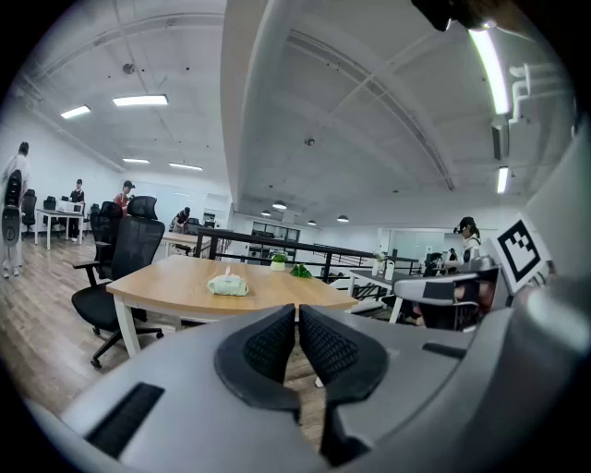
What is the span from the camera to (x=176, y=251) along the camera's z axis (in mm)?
3227

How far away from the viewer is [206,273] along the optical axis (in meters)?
0.76

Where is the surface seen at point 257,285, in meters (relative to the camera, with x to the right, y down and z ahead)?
(-0.223, 0.285, 0.780)

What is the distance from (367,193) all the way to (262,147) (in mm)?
4321

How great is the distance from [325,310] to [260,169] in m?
5.28

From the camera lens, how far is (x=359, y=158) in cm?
349.4

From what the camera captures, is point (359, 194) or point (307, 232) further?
point (307, 232)

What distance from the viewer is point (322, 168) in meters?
4.28

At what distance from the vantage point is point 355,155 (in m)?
3.42

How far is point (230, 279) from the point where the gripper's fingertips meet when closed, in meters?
0.59

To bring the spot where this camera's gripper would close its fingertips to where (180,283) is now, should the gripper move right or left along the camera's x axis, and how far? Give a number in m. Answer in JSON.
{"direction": "left", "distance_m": 0.568}

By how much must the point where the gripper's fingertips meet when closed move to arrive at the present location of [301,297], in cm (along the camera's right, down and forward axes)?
(2.7, 27.5, 61.1)

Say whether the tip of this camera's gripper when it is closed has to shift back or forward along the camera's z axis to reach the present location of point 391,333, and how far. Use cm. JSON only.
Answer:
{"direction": "back", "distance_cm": 5.6}

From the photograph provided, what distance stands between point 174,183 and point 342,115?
19.546ft

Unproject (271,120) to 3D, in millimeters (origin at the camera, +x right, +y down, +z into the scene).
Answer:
(-516, -2597, 2569)

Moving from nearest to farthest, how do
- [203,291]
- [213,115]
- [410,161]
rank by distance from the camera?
[203,291] → [213,115] → [410,161]

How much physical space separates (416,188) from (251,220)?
7.45m

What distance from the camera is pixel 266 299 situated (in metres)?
0.61

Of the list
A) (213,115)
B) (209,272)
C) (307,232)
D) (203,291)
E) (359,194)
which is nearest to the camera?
(203,291)

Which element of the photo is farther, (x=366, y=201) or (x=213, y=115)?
(x=366, y=201)

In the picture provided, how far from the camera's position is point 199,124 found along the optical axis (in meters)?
2.73

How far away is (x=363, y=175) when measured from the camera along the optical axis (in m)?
4.28

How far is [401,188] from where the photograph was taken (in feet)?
14.72

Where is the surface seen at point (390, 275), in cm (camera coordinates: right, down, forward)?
(112.0, 46.3, 143.1)

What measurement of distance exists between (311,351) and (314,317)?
1.11 inches

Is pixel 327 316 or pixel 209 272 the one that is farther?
pixel 209 272

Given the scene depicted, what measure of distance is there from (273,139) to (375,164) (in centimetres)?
303.4
